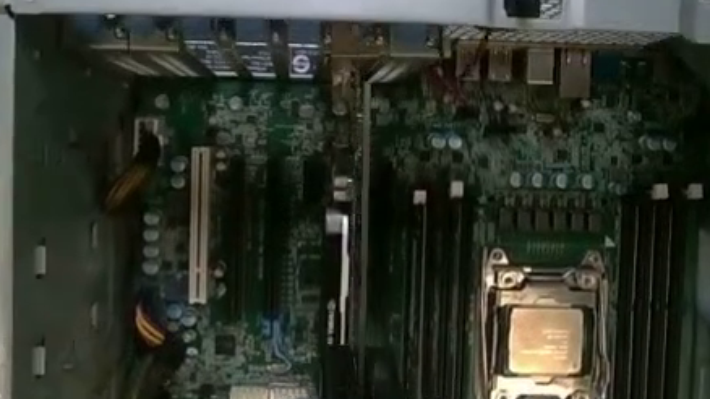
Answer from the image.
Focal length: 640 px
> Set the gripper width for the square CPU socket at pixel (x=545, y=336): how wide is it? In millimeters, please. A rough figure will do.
45
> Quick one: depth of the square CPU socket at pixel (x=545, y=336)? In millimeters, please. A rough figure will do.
363
